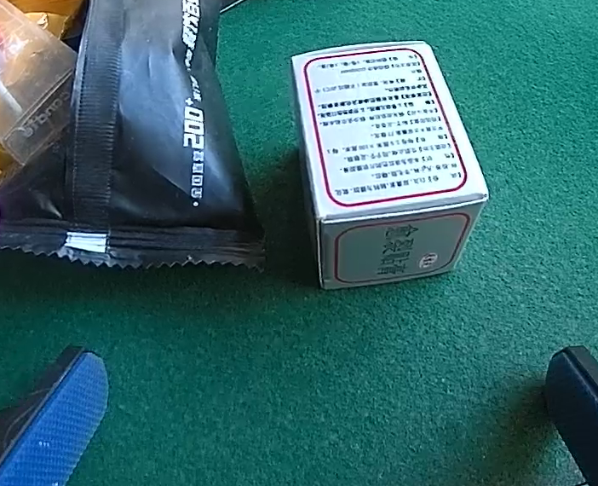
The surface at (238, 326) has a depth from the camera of 12 cm.
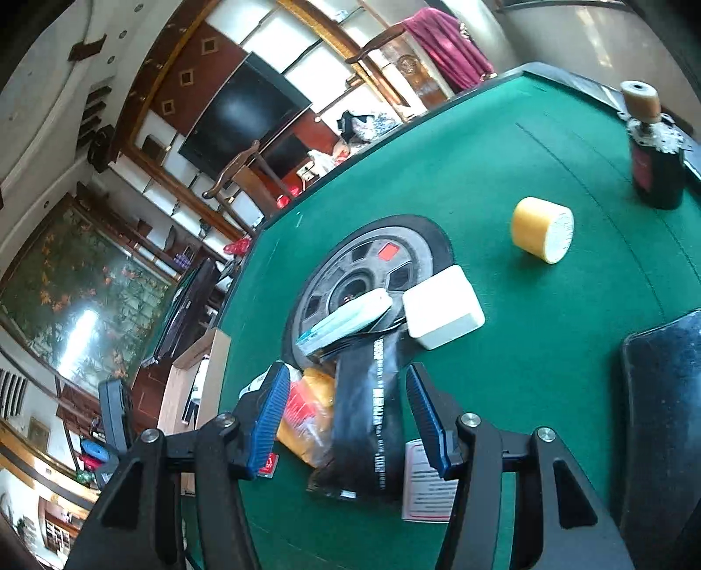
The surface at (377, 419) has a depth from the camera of 15 cm.
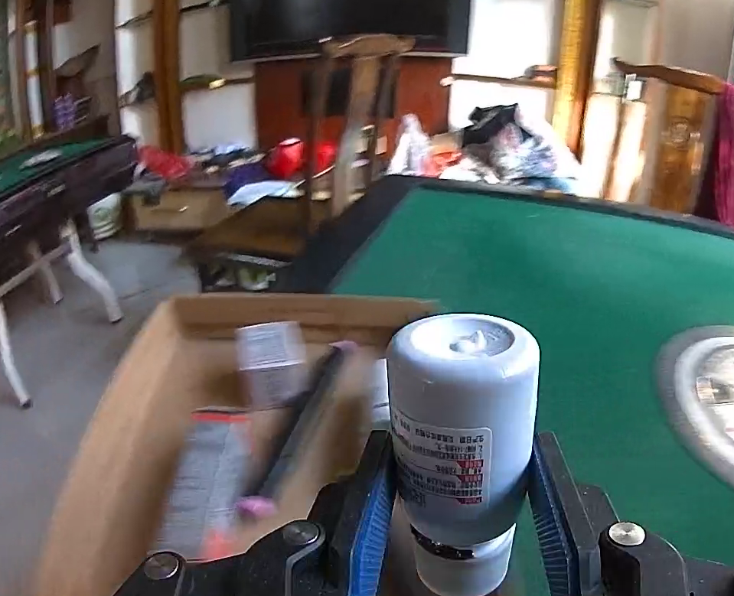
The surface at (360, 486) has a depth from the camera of 9 cm.
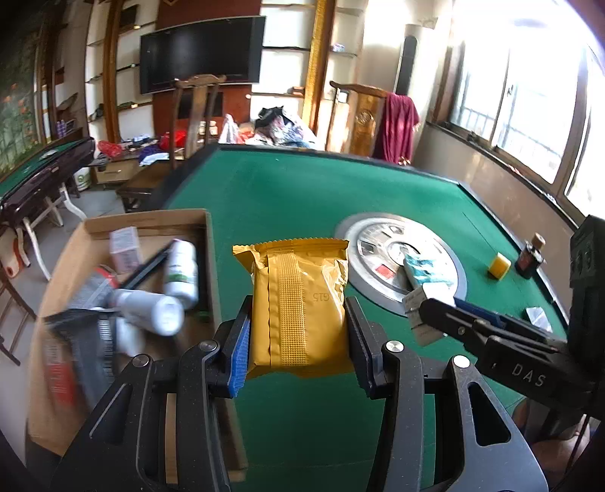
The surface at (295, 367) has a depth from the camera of 9 cm.
